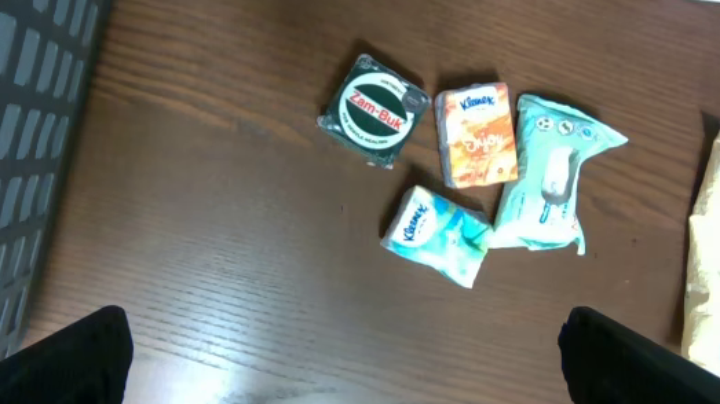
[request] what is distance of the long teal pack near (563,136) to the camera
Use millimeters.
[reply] Estimated at 335 mm.
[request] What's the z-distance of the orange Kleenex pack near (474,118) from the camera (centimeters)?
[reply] About 32.8 cm.
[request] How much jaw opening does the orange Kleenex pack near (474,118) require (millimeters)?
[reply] It measures about 54 mm.
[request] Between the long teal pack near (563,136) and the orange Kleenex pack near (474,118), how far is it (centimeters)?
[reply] Just about 7.1 cm.
